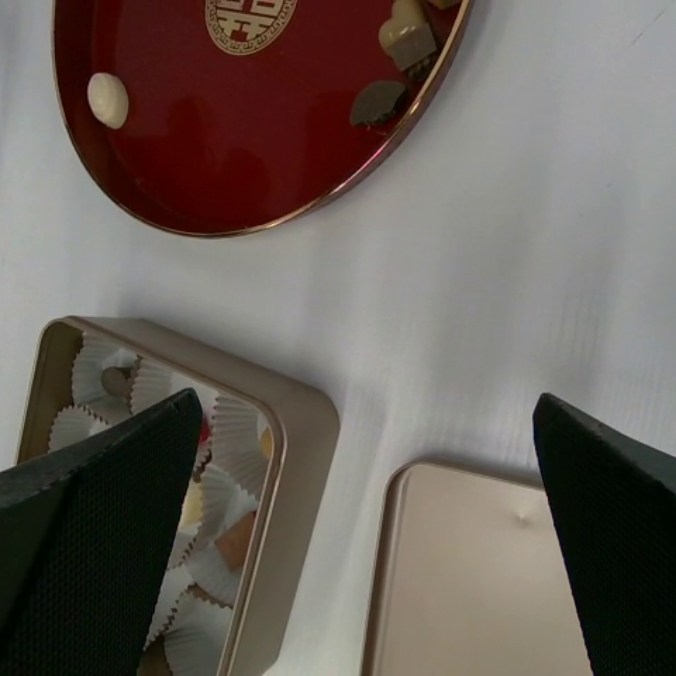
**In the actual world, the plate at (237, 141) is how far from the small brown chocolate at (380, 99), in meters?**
0.102 m.

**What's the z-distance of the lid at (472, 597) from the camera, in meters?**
0.277 m.

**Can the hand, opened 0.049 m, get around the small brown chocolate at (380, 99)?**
Yes.

